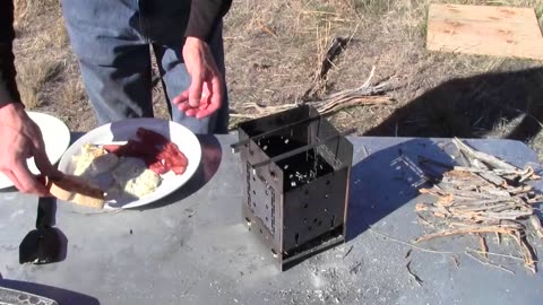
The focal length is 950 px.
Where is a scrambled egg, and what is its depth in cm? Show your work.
Position in the image: (117, 172)
Edges: (74, 156), (157, 186)
Apparent size = √((157 - 74)² + (186 - 156)²) = 88 px
Actual size ≈ 15.8 cm
Depth = focal length × actual size / apparent size = 950 × 15.8 / 88 = 170.6 cm
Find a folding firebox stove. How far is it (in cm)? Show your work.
Position in the image: (294, 182)
Edges: (289, 110), (302, 260)
Apparent size = √((302 - 289)² + (260 - 110)²) = 151 px
Actual size ≈ 24.6 cm
Depth = focal length × actual size / apparent size = 950 × 24.6 / 151 = 154.8 cm
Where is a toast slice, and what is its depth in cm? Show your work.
Position in the image: (76, 191)
Edges: (45, 181), (104, 201)
Apparent size = √((104 - 45)² + (201 - 181)²) = 62 px
Actual size ≈ 10.4 cm
Depth = focal length × actual size / apparent size = 950 × 10.4 / 62 = 159.4 cm
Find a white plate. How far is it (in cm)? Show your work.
Position in the image: (130, 133)
Edges: (68, 148), (200, 157)
Apparent size = √((200 - 68)² + (157 - 148)²) = 132 px
Actual size ≈ 24.8 cm
Depth = focal length × actual size / apparent size = 950 × 24.8 / 132 = 178.5 cm
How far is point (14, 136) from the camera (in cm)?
154.0
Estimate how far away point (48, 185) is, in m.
1.576
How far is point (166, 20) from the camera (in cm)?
205.1
